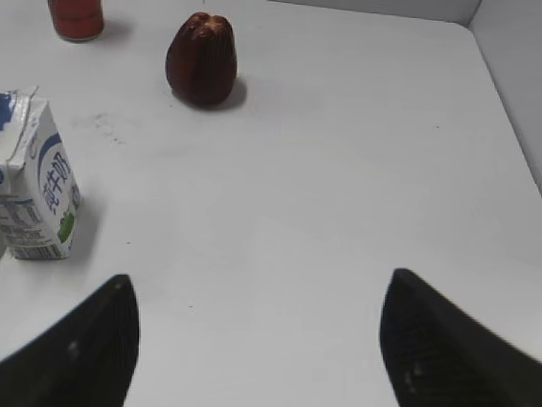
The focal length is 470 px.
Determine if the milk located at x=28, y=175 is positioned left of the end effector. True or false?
true

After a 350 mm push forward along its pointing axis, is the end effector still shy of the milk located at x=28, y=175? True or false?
false

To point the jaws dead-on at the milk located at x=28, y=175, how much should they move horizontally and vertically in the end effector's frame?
146 mm left / 30 mm down

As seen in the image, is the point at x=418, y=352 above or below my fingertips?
below

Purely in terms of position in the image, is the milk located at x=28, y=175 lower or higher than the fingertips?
higher

